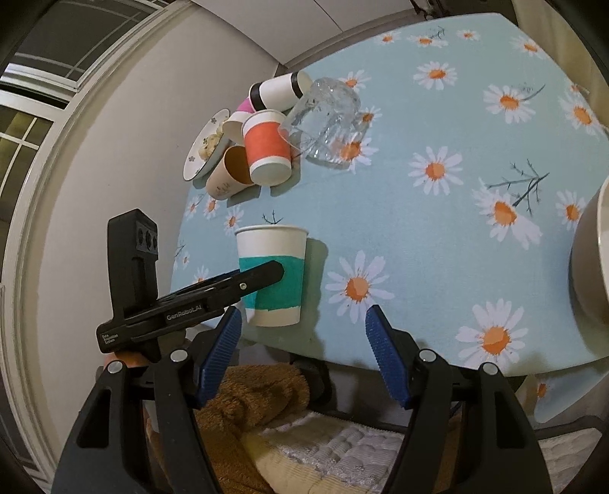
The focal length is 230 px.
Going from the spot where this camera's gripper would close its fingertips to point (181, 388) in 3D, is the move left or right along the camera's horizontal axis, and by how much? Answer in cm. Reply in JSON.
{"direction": "left", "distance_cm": 4.1}

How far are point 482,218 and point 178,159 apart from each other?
96.3 cm

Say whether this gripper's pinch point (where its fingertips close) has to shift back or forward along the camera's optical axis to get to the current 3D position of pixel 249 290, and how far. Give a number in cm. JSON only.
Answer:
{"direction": "forward", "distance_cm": 5.4}

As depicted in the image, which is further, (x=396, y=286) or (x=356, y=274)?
(x=356, y=274)

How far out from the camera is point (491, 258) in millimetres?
139

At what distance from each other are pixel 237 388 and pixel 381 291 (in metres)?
0.355

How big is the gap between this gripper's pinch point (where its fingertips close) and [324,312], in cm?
10.4

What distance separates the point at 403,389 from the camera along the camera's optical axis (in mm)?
64

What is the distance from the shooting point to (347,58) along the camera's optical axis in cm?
29.9

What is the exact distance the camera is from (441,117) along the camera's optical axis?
18.4cm

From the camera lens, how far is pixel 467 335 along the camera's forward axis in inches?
5.45

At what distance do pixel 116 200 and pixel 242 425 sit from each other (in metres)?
0.763

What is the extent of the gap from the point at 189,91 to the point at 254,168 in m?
0.943

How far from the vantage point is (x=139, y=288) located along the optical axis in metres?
0.150

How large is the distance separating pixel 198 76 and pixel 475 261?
1.285 meters

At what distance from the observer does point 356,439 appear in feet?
1.142

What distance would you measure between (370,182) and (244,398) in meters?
0.421

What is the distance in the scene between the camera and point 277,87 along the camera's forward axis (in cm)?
30.2

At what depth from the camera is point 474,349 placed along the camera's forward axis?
0.131m

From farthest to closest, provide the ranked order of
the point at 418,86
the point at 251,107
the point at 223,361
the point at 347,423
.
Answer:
the point at 347,423 > the point at 251,107 > the point at 418,86 > the point at 223,361

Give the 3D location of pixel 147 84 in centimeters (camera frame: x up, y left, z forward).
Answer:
(71.2, 65.2, 62.9)

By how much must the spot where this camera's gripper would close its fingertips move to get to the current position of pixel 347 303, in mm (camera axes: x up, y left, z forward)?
(-12, -42, 85)

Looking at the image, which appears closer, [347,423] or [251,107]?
[251,107]

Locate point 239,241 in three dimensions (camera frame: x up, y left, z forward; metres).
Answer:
(0.011, 0.058, 0.215)

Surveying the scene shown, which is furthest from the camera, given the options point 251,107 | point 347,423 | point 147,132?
point 147,132

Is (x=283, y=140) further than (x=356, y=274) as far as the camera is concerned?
Yes

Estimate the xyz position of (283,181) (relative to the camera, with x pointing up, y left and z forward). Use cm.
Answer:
(9.8, 2.5, 31.1)
